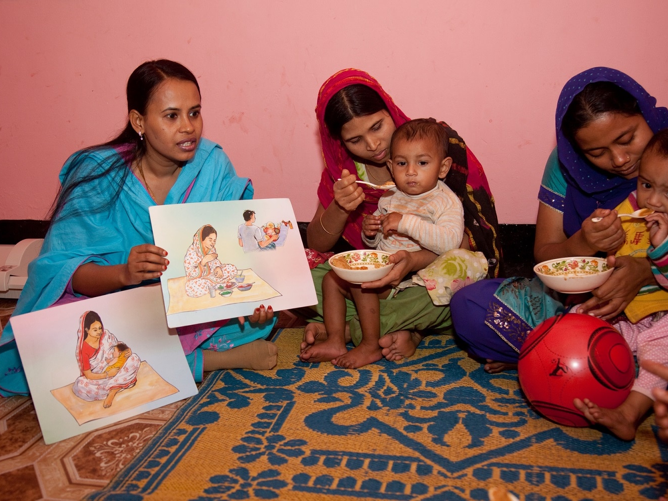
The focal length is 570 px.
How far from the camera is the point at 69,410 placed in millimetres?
1787

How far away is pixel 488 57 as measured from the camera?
2.94 metres

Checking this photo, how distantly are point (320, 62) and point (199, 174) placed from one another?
3.88ft

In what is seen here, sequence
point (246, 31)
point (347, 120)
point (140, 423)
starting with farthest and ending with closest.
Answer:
point (246, 31) > point (347, 120) > point (140, 423)

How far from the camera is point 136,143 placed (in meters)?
2.28

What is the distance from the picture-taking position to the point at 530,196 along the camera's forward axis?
318 centimetres

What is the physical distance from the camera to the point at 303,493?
1473mm

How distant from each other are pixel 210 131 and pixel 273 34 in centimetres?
66

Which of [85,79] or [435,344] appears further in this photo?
[85,79]

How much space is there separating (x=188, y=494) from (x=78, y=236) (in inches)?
43.6

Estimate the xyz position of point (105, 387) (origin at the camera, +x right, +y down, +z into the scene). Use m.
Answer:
(-0.75, 0.45, 1.85)

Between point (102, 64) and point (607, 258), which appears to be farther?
point (102, 64)

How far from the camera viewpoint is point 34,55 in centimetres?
342

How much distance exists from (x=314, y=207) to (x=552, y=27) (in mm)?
1556

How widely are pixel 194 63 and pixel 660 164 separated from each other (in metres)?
2.46

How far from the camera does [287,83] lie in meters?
3.18

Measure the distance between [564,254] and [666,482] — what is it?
2.57 ft

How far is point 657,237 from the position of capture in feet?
5.48

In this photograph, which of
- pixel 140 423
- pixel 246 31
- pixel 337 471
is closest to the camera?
pixel 337 471

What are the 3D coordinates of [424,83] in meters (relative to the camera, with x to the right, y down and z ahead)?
(0.48, -0.88, 3.05)

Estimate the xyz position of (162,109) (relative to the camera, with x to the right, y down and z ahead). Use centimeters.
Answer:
(-63, -52, 209)

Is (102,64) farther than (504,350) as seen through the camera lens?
Yes

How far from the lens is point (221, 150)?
2.42 m
